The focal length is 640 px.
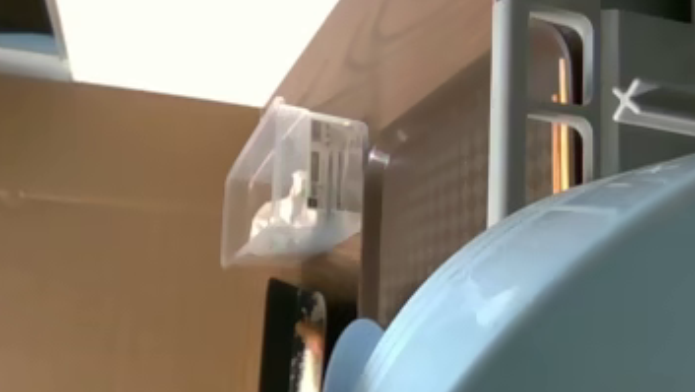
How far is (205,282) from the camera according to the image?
1.184 meters

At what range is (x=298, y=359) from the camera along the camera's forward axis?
798 millimetres

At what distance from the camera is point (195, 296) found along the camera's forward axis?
1.174m

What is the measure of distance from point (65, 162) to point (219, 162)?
0.907 feet

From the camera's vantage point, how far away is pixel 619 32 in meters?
0.248

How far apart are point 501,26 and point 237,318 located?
103.1cm

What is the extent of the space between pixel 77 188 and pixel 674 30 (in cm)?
107.7

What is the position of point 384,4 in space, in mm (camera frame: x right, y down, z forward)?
(37, -192, 653)

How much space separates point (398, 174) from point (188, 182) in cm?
72.7

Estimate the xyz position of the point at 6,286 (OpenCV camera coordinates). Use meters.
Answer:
(-0.587, 0.156, 1.073)

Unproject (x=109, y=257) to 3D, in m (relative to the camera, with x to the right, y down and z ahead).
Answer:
(-0.430, 0.111, 1.136)

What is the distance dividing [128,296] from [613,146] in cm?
104.4

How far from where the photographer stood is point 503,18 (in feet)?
0.781

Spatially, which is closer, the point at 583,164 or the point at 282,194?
the point at 583,164

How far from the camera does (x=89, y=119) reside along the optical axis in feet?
3.819

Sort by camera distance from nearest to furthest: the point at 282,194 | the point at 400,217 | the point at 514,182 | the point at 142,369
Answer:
1. the point at 514,182
2. the point at 400,217
3. the point at 282,194
4. the point at 142,369

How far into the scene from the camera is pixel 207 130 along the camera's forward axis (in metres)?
1.227

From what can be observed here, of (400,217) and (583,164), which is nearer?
(583,164)

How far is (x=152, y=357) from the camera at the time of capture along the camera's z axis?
113.0cm

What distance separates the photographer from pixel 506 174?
0.737 ft

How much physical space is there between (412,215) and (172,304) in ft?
2.480

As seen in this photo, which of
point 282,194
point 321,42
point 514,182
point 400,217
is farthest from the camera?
point 321,42
